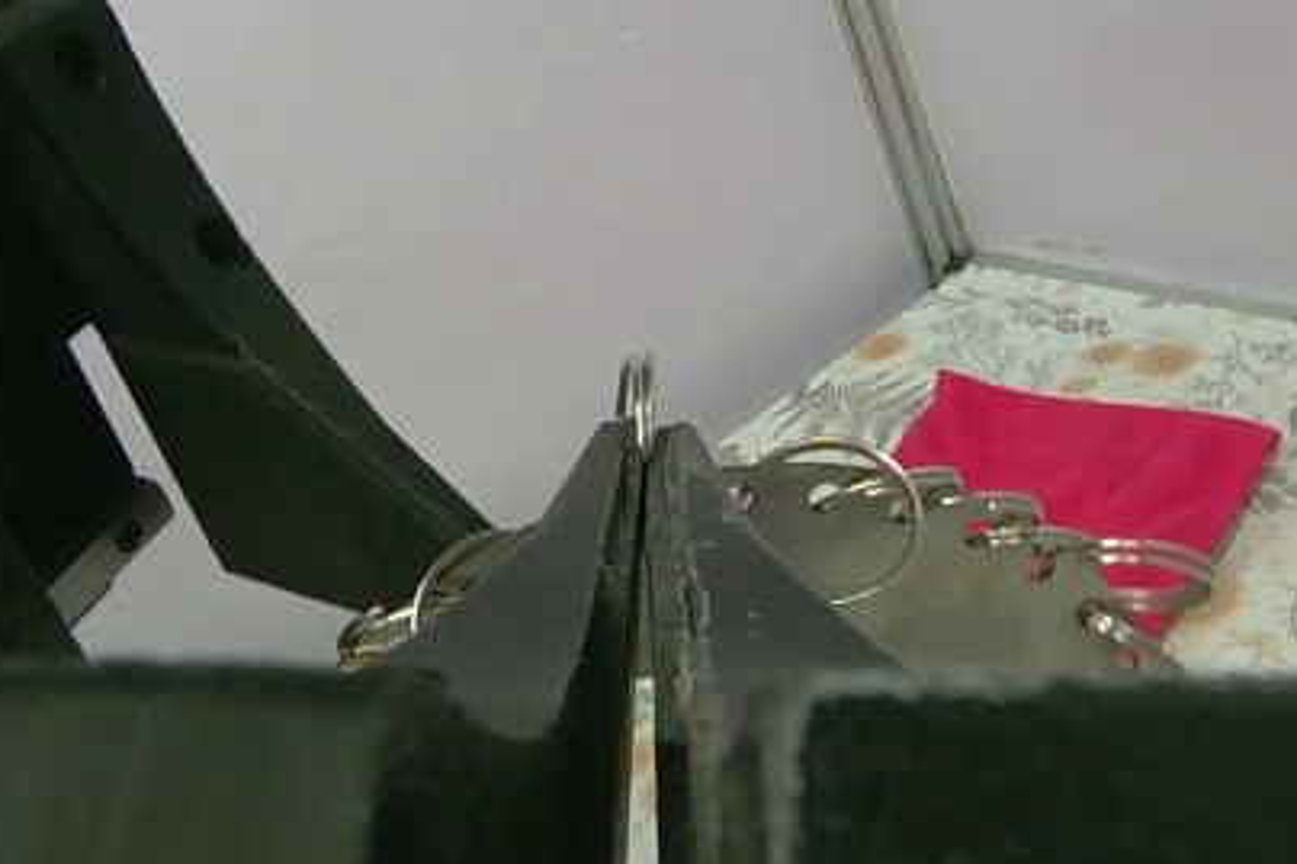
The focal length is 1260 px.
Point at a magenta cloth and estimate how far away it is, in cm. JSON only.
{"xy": [1118, 473], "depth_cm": 67.6}
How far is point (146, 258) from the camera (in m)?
0.18
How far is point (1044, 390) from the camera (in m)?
0.81
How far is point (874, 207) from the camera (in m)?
1.04
